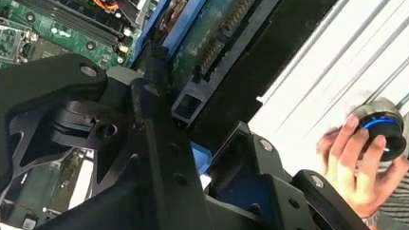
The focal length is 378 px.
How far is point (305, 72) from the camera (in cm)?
47.7
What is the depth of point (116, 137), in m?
0.118
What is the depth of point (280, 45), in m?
0.117
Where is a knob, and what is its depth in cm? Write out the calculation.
Pixel: (381, 131)
Edges: (372, 100), (391, 160)
Span in pixels = √((391 − 372)² + (160 − 100)²) = 63 px
Real span ≈ 7.9 cm
Distance = focal length × real span ÷ span in pixels = 378 × 7.9 ÷ 63 = 47.4 cm
